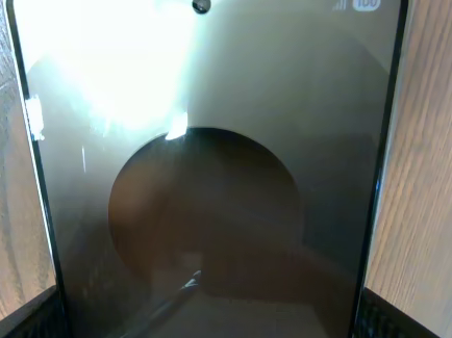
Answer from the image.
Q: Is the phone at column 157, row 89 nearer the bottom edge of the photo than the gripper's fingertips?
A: no
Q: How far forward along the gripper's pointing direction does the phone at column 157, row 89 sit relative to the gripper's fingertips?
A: approximately 0.6cm
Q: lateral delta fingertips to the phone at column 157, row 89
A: left by 1.2cm
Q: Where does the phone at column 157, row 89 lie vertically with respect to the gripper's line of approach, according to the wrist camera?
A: up by 5.9cm
